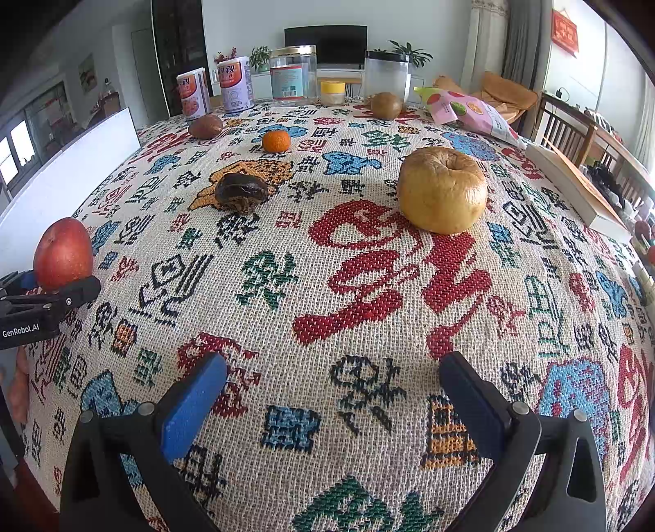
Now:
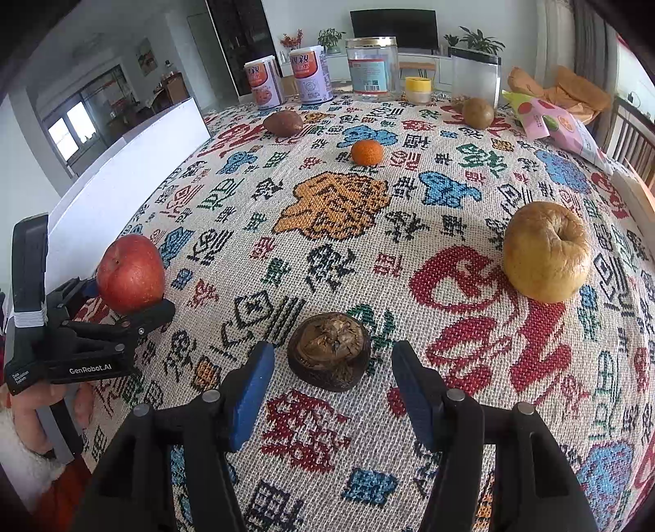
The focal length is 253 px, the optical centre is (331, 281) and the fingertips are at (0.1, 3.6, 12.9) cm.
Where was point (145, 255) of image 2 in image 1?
[76, 234]
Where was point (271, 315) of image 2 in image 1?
[183, 272]
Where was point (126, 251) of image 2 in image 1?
[60, 230]
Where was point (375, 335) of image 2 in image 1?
[277, 274]
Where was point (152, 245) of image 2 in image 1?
[83, 229]
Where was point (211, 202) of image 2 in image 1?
[138, 197]
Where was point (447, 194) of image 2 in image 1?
[348, 165]
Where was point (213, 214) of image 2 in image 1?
[138, 205]
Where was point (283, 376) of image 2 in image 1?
[192, 322]
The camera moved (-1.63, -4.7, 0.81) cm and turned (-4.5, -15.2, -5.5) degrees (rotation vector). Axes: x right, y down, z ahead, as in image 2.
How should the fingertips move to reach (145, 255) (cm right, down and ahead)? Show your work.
In image 1: (76, 234)
Lens distortion: too large to triangulate
Depth by eye ≈ 15.6 cm
Right of the camera ≈ -14.4 cm
Down from the camera ≈ -2.0 cm
Offset = (right, down, depth) - fingertips = (-14.4, -2.0, 15.6) - (0.1, 3.6, 12.9) = (-14.5, -5.6, 2.7) cm
Is that point where the fingertips would close? no
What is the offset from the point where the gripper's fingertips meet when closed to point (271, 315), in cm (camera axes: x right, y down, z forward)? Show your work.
In image 1: (183, 272)
Lens distortion: large, but it mostly cancels out here
With the camera's turn undone = (183, 272) rotated by (4.5, 15.2, 5.5) degrees = (264, 244)
Parallax in y = 244 - 315 = -71 px
Pixels from centre = 244 - 281 = -37 px
Depth = (focal length * move down - pixels from centre * move ahead) / parallax = (253 * (-4.7) - (-37) * 0.81) / (-71) = (-1189.1 - (-29.97)) / (-71) = -1159.13 / (-71) = 16.3 cm
Right of the camera = (x - centre x) * depth / focal length = (271 - 331) * 16.3 / 253 = -3.9 cm
Down from the camera = (y - centre y) * depth / focal length = (315 - 281) * 16.3 / 253 = 2.2 cm
Offset = (right, down, depth) - fingertips = (-3.9, 2.2, 16.3) - (0.1, 3.6, 12.9) = (-4.0, -1.4, 3.4) cm
Is that point where the fingertips would close? no
